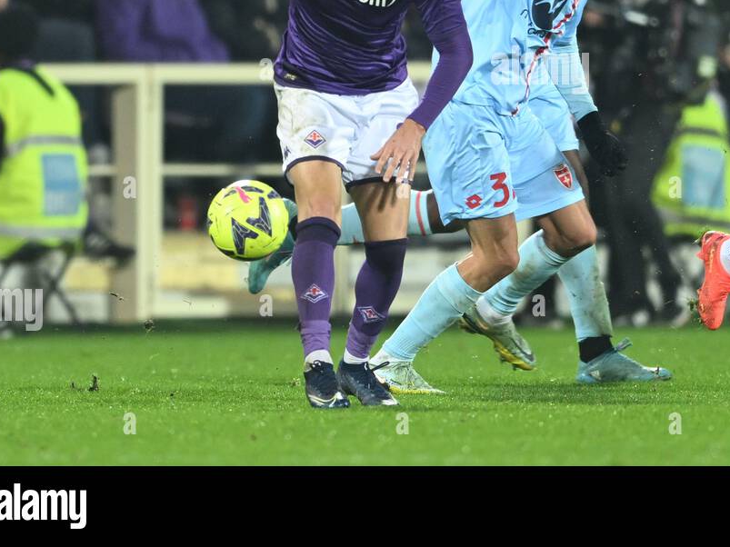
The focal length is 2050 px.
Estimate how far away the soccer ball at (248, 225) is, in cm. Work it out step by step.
Endpoints: (207, 217), (289, 217)
Actual span ≈ 30.4 cm
Span in the image = 289 − 207 = 82 px
Depth = focal length × actual span ÷ span in the image = 2050 × 30.4 ÷ 82 = 760.0 cm
